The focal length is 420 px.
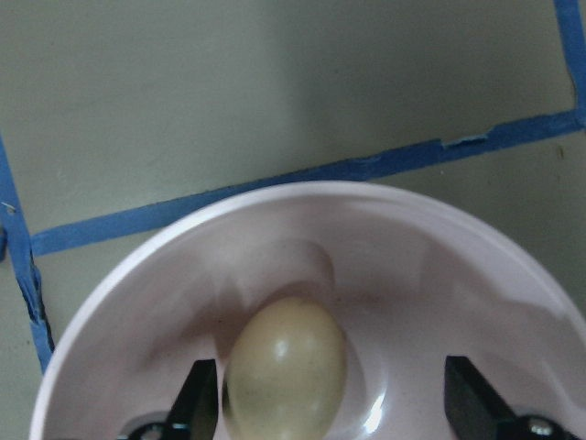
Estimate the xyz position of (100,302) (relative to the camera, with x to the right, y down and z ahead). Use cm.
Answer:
(-5.6, 2.4, 12.1)

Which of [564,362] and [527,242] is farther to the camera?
[527,242]

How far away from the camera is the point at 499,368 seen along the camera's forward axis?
153mm

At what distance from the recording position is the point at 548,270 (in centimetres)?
17.6

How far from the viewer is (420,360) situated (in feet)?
0.551

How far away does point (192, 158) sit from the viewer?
170 mm

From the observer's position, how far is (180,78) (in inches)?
6.60

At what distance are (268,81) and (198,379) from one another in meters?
0.113

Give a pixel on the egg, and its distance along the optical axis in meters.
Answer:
(284, 366), 0.139 meters

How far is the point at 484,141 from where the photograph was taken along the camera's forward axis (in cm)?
17.2

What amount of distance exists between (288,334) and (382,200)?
0.180 feet

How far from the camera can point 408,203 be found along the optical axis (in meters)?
0.143

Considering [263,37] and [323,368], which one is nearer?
[323,368]

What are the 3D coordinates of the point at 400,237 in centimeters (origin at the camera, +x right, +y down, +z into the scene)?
(3.7, 0.7, 15.2)

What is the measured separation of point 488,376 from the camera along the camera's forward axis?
0.155m

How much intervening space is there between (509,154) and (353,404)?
120 mm

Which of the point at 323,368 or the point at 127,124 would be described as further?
the point at 127,124

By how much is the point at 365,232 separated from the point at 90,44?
0.130 m
